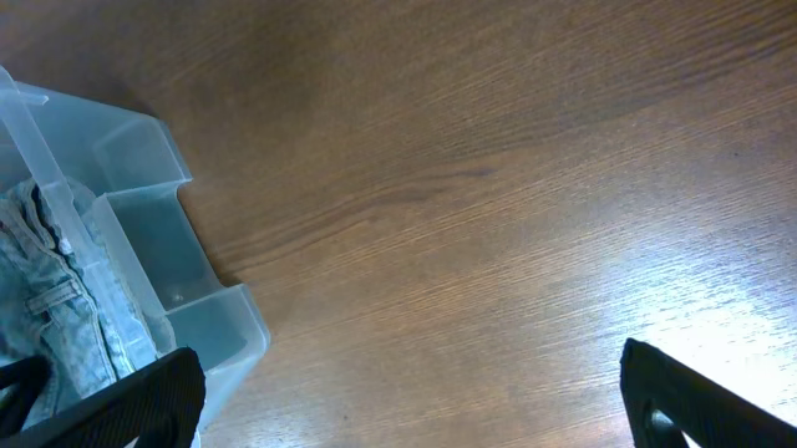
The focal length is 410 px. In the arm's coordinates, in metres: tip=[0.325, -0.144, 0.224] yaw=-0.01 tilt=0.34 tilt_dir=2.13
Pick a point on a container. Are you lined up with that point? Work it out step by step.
Container: at (90, 142)
Spot straight below the gripper: (451, 225)
Gap right in the picture ≈ -0.317 m
Gap up in the picture ≈ 0.065 m
Picture right, in the arm's axes = (cos(yaw), sin(yaw)) = (cos(-0.01), sin(-0.01)) = (1.000, -0.010)
Picture up, in the arm's axes = (-sin(yaw), cos(yaw)) = (0.010, 1.000)
Move = gap right × picture right + gap up × picture up = -0.317 × (1.000, -0.010) + 0.065 × (0.010, 1.000) = (-0.316, 0.068) m
Target = tip + move = (0.325, -0.144) + (-0.316, 0.068) = (0.009, -0.076) m
Distance to move = √((-0.316)² + 0.068²) = 0.323 m
Lined up (within 0.02 m)? 0.323 ≥ 0.02, so no
